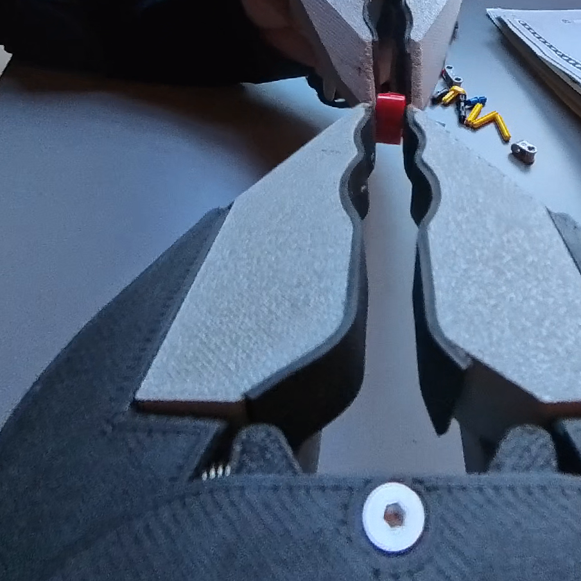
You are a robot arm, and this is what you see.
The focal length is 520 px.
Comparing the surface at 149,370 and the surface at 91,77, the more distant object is the surface at 91,77.
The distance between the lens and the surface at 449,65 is 32.8 centimeters.
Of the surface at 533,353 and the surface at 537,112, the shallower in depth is the surface at 533,353.
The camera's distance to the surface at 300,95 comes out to 32.4 centimeters.
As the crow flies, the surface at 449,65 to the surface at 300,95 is 10.9 centimeters.
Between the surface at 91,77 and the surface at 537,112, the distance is 29.5 centimeters.
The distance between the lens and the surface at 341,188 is 9.9 centimeters.
